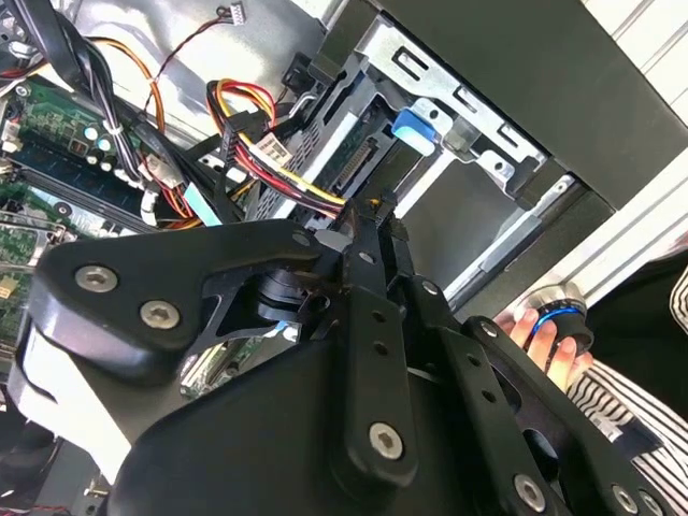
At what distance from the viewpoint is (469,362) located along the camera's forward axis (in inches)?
3.57

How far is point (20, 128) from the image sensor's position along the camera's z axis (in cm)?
27.2

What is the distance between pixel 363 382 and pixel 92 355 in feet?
0.141

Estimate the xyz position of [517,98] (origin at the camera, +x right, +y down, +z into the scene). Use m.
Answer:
(0.057, -0.051, 0.137)

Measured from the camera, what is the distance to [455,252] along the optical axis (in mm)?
228

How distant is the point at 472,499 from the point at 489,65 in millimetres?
118

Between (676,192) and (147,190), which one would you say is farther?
(676,192)

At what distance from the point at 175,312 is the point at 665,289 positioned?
756mm

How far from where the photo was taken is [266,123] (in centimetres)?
16.0

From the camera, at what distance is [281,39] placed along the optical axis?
27.4 centimetres

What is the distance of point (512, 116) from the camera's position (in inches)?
5.52

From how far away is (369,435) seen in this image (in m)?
0.062

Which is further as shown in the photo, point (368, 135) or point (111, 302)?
point (368, 135)

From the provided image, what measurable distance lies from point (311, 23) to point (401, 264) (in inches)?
8.04

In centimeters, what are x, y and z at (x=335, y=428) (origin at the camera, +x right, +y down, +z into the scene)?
(-0.1, 2.6, 6.4)

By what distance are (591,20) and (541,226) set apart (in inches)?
2.93

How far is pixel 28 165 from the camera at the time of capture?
0.256 m

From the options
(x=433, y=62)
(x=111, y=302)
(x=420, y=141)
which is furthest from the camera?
(x=420, y=141)

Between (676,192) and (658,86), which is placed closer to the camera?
(658,86)

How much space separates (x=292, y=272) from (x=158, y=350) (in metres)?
0.050

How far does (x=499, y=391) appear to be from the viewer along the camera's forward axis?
85mm

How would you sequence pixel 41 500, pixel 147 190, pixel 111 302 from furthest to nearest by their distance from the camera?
pixel 41 500 > pixel 147 190 > pixel 111 302

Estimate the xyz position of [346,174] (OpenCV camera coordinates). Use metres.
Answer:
(0.002, -0.032, 0.169)
